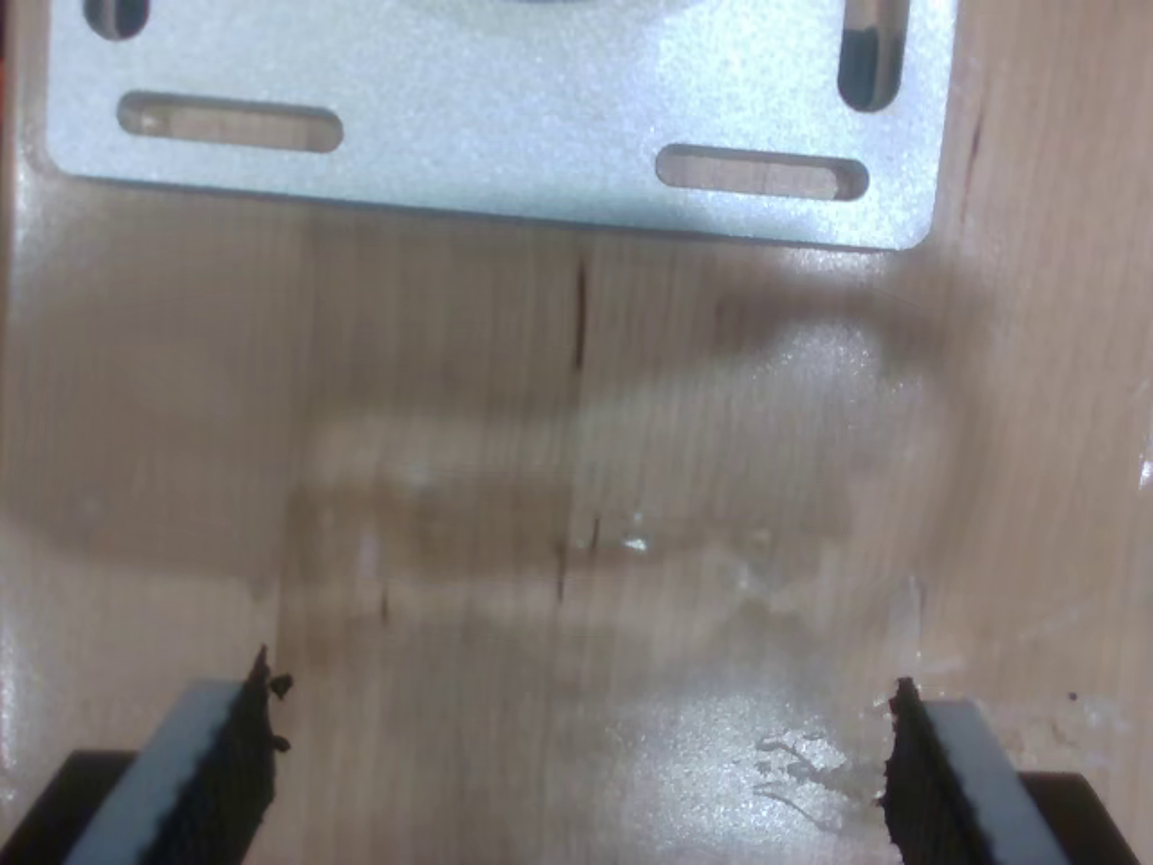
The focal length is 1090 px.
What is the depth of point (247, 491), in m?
0.176
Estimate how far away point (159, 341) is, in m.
0.172
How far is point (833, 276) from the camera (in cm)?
17.5
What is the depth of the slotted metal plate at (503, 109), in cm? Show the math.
Actual size ≈ 13.5 cm
Opposite edges: (38, 125), (943, 125)
Apparent size = 943 − 38 = 905 px
Distance = focal length × actual size ÷ apparent size = 1090 × 13.5 ÷ 905 = 16.3 cm
